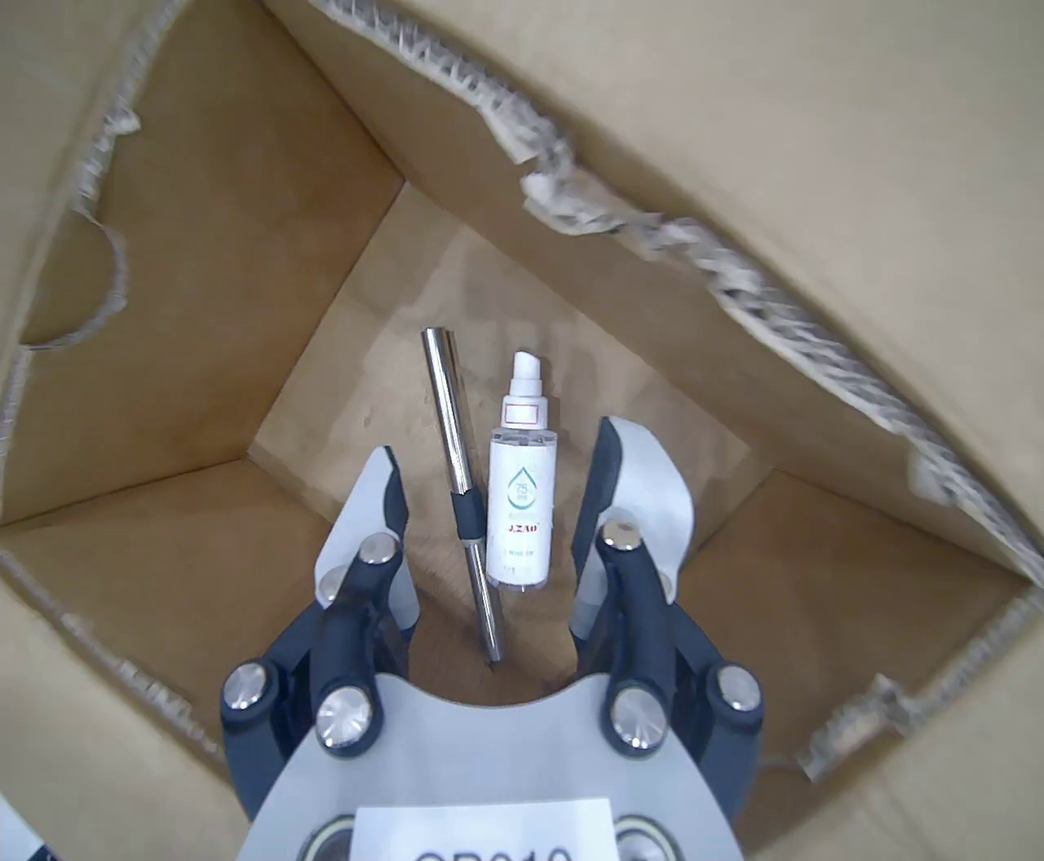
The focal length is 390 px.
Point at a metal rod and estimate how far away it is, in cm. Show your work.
Location: (455, 457)
Edges: (436, 327), (498, 662)
Apparent size = sqrt((498 - 436)^2 + (662 - 327)^2) = 341 px
Real size ≈ 22.7 cm
Depth = focal length * real size / apparent size = 390 * 22.7 / 341 = 26.0 cm
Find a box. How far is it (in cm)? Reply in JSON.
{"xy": [205, 244], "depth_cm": 15.3}
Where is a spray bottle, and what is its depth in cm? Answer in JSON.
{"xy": [522, 487], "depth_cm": 22.4}
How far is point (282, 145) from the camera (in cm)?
15.1
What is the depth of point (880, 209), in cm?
7.6
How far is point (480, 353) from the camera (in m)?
0.25
